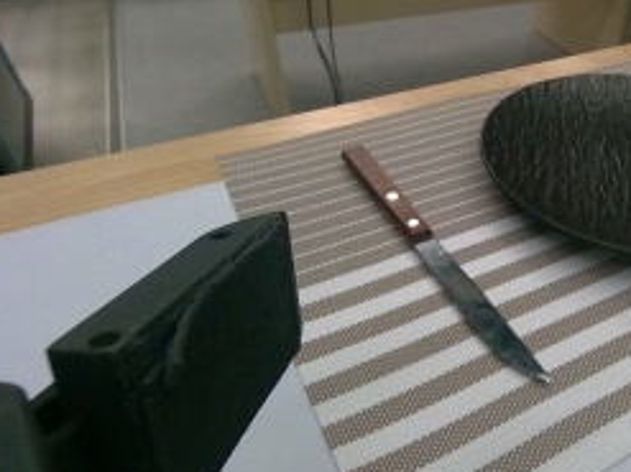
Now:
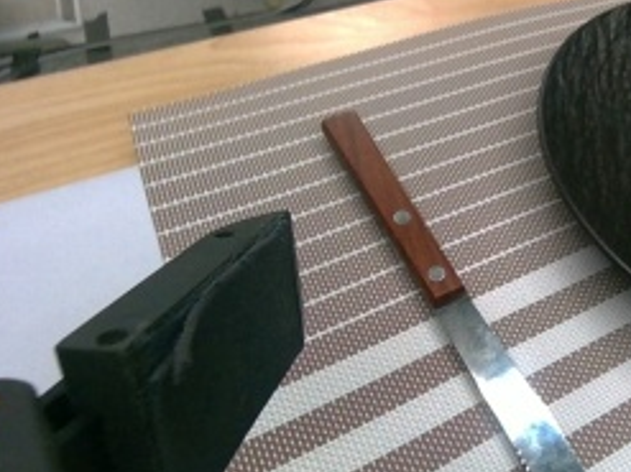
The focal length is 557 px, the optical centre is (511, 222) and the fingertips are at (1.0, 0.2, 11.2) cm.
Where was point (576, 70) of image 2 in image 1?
[508, 118]
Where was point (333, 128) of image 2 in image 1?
[349, 154]
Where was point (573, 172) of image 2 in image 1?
[501, 168]
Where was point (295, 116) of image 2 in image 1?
[324, 153]
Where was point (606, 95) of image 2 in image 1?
[528, 132]
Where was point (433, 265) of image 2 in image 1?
[411, 218]
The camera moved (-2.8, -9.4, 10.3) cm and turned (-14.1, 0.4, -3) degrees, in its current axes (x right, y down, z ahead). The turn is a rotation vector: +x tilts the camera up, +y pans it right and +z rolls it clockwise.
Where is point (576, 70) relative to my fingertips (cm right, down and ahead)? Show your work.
In image 1: (508, 118)
Lens distortion: small
With the camera's turn undone = (508, 118) rotated by (14.1, -0.4, 3) degrees = (513, -34)
Parallax in y = -34 − 70 = -104 px
Pixels from centre = -34 − 222 = -256 px
Depth = (focal length × move down − pixels from centre × move ahead) / parallax = (557 × (-9.4) − (-256) × 10.3) / (-104) = (-5235.8 − (-2636.8)) / (-104) = -2599 / (-104) = 25.0 cm
Right of the camera = (x − centre x) × depth / focal length = (576 − 511) × 25.0 / 557 = 2.9 cm
Down from the camera = (y − centre y) × depth / focal length = (70 − 222) × 25.0 / 557 = -6.8 cm
From the fingertips = (right, down, depth) − fingertips = (2.9, -6.8, 25.0) − (1.0, 0.2, 11.2) = (1.9, -7.0, 13.8) cm
Between the fingers? no
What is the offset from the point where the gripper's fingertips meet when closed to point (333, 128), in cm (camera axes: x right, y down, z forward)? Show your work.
In image 1: (349, 154)
Lens distortion: small
With the camera's turn undone = (349, 154) rotated by (14.1, -0.4, 3) degrees = (342, -2)
Parallax in y = -2 − 128 = -130 px
Pixels from centre = -2 − 222 = -224 px
Depth = (focal length × move down − pixels from centre × move ahead) / parallax = (557 × (-9.4) − (-224) × 10.3) / (-130) = (-5235.8 − (-2307.2)) / (-130) = -2928.6 / (-130) = 22.5 cm
Right of the camera = (x − centre x) × depth / focal length = (333 − 511) × 22.5 / 557 = -7.2 cm
Down from the camera = (y − centre y) × depth / focal length = (128 − 222) × 22.5 / 557 = -3.8 cm
From the fingertips = (right, down, depth) − fingertips = (-7.2, -3.8, 22.5) − (1.0, 0.2, 11.2) = (-8.2, -4.0, 11.3) cm
Between the fingers? no
